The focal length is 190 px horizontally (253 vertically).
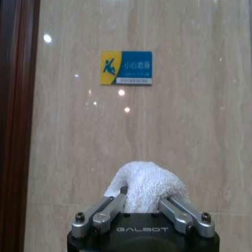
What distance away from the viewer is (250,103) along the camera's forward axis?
422 mm

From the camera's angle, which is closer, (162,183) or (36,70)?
(162,183)

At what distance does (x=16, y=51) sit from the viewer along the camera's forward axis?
0.446 m

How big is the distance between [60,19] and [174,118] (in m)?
0.333

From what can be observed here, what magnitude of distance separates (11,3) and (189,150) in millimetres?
628

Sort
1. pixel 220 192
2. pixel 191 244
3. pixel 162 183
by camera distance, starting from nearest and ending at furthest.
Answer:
pixel 191 244 < pixel 162 183 < pixel 220 192

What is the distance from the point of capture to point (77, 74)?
17.79 inches

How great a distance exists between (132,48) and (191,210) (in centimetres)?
36.4

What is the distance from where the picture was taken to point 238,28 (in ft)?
1.455

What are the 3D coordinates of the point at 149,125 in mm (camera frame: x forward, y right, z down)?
(429, 53, -1)

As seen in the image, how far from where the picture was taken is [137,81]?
1.445 ft

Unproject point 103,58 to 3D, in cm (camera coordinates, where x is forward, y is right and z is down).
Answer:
(45.1, -5.4, -12.1)

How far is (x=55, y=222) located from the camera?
0.418 meters

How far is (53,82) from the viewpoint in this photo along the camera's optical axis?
0.453 m

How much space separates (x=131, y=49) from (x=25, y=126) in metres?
0.281

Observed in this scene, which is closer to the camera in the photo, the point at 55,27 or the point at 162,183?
the point at 162,183

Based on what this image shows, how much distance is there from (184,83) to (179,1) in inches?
6.09

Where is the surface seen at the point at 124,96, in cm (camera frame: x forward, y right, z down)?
(44.0, -0.5, -5.2)

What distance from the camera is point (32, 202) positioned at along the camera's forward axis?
1.396 ft

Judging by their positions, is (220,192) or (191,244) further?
(220,192)

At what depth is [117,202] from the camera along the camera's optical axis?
15.3cm

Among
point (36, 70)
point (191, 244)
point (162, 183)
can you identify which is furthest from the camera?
point (36, 70)

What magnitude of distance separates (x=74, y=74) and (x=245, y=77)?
1.304 ft
